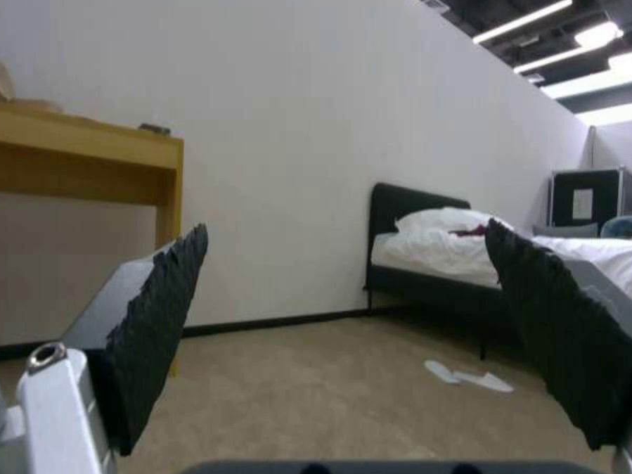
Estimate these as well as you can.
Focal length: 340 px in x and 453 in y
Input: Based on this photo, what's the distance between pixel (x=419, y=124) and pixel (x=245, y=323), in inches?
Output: 77.3 in
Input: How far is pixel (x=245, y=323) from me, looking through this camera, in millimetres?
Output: 2147 mm
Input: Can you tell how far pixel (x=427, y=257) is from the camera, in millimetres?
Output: 2300 mm
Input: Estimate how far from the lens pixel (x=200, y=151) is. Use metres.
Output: 1.977 m
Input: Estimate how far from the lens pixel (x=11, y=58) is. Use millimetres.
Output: 1503 mm
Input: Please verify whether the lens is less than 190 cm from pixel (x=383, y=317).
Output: No
